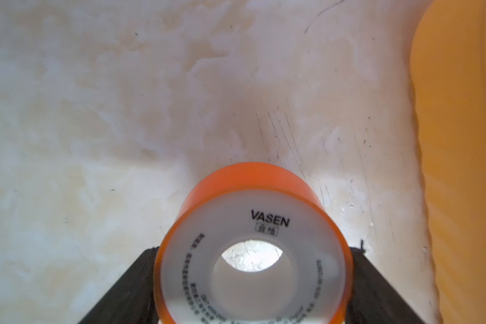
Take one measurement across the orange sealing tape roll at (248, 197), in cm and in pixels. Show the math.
Actual size ≈ 6.4 cm
Edges: (156, 257), (352, 257)
Size in the image = 352 − 156 = 196 px
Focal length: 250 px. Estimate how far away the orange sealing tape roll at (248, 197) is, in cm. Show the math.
Distance from the camera = focal length × actual size ÷ size in the image = 250 × 6.4 ÷ 196 = 8.2 cm
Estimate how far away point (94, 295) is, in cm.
15.6
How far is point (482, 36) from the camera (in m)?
0.074
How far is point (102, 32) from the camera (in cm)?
14.1
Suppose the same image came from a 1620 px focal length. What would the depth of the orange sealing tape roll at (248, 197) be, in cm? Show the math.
Distance from the camera = focal length × actual size ÷ size in the image = 1620 × 6.4 ÷ 196 = 52.9 cm
